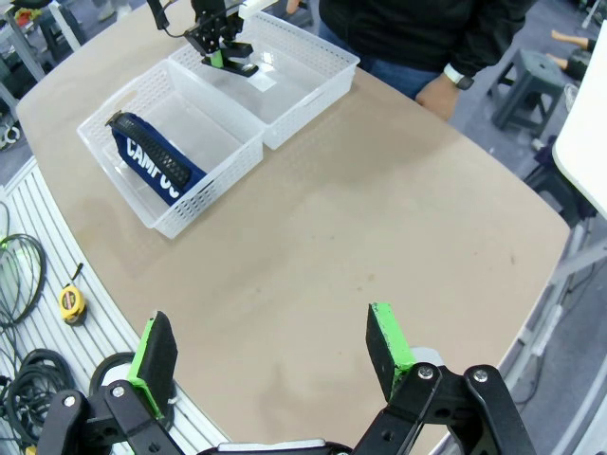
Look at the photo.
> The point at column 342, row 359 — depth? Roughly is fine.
The camera is 44cm from the point at column 342, row 359.
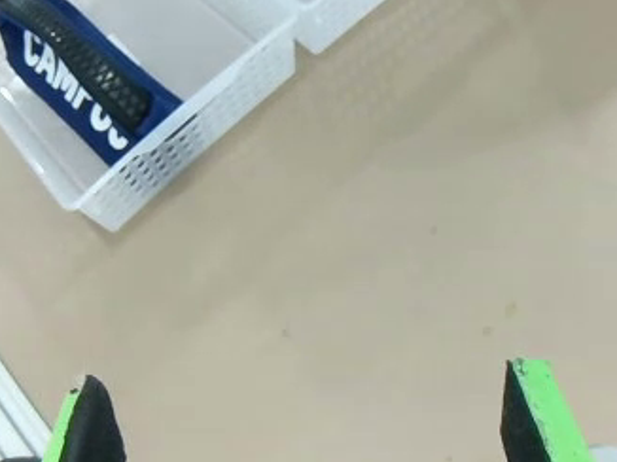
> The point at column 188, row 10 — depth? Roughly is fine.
The camera is 59cm from the point at column 188, row 10.
